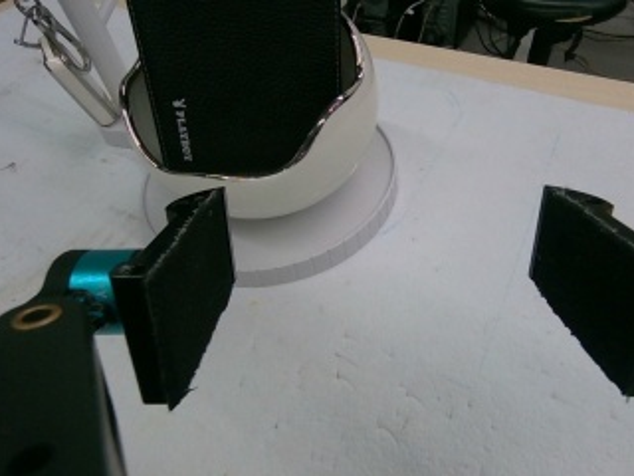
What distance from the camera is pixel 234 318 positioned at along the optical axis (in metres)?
0.233

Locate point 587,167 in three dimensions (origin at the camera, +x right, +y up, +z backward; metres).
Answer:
(0.179, 0.047, -0.272)

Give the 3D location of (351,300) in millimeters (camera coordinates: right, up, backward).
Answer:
(19, -33, -231)

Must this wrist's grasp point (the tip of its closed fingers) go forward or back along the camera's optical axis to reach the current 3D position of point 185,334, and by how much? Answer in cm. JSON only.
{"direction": "back", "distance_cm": 2.7}

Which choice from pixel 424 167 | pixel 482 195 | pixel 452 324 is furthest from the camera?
pixel 424 167

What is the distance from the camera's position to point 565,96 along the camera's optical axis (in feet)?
1.125

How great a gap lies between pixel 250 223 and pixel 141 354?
184mm

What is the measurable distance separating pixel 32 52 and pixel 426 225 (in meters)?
0.476

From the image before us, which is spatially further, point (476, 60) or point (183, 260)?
point (476, 60)

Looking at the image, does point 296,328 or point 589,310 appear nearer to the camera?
point 589,310

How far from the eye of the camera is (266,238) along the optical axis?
0.249 m

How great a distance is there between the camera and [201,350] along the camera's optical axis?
0.091 metres

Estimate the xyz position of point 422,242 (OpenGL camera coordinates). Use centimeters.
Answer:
(6.3, -0.3, -25.0)

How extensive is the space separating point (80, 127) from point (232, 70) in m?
0.225

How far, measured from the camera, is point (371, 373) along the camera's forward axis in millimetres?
203

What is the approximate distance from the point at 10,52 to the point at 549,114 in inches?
21.60

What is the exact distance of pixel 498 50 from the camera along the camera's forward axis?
1.561 meters

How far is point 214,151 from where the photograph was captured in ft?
0.758

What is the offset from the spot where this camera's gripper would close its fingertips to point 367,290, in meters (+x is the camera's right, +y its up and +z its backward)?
(0.011, -0.022, -0.122)

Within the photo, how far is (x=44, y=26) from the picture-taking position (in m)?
0.297

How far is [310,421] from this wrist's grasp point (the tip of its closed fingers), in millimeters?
113

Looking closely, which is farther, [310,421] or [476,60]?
[476,60]

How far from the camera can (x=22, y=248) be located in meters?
0.288

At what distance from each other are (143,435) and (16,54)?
474 millimetres

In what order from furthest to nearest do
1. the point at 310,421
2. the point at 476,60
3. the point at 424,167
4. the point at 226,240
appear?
the point at 476,60 → the point at 424,167 → the point at 310,421 → the point at 226,240

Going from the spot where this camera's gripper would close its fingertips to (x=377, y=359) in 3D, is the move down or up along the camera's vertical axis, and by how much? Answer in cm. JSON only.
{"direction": "down", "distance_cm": 5.3}

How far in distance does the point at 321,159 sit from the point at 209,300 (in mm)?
124
